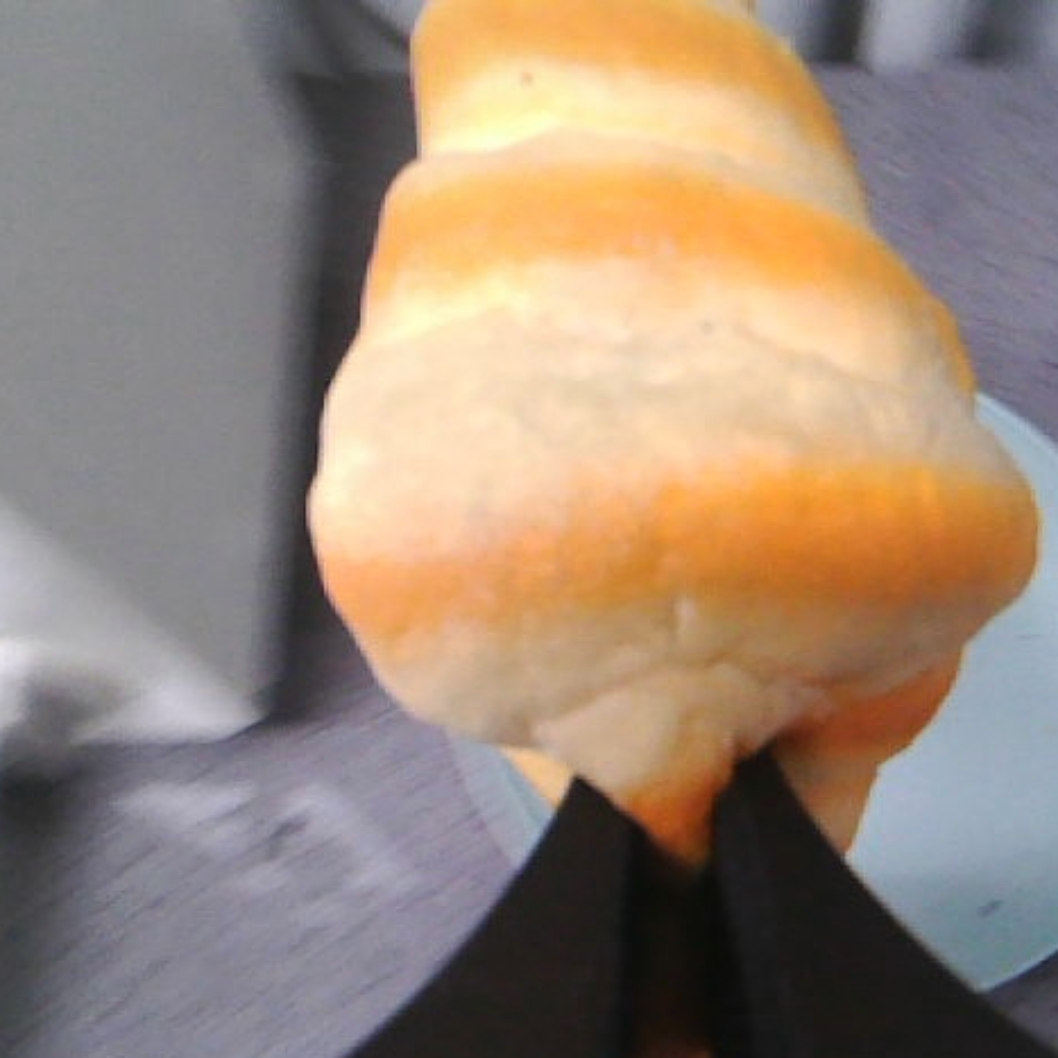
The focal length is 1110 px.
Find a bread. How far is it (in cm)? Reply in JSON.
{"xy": [664, 499], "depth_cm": 9.8}
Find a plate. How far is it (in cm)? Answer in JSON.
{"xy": [1013, 821], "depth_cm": 30.9}
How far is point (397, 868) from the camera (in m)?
0.309
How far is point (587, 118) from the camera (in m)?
0.116
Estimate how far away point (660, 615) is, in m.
0.100
